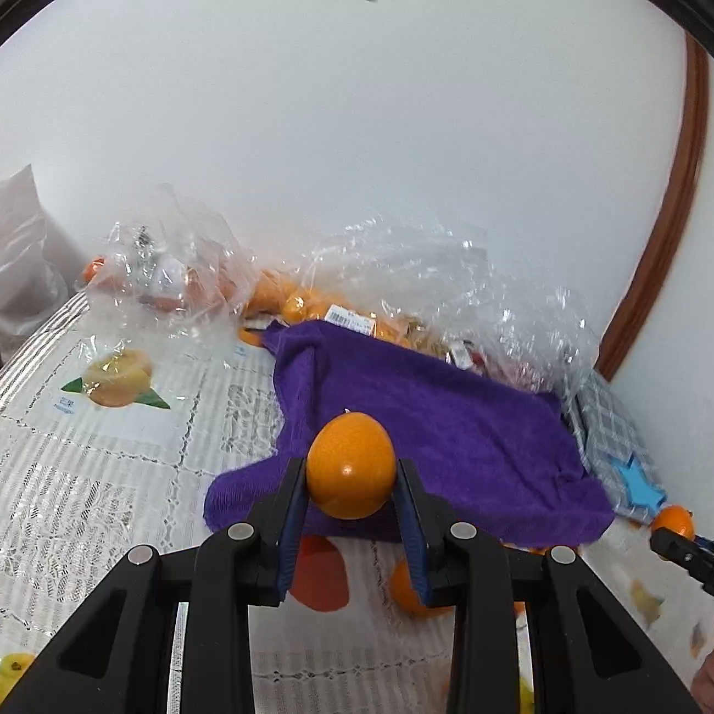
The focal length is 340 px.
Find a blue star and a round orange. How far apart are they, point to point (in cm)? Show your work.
Blue star: at (629, 472), depth: about 37.5 cm
Round orange: at (351, 457), depth: about 10.4 cm
Gap across the image: about 44.5 cm
Depth gap = 37.5 - 10.4 = 27.1 cm
Straight-line distance = sqrt(gap across the image^2 + depth gap^2) = sqrt(44.5^2 + 27.1^2) = 52.1 cm
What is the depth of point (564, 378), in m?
0.439
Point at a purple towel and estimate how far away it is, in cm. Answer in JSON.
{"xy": [491, 447], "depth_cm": 32.6}
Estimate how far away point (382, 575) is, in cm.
17.7
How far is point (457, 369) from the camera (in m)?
0.383
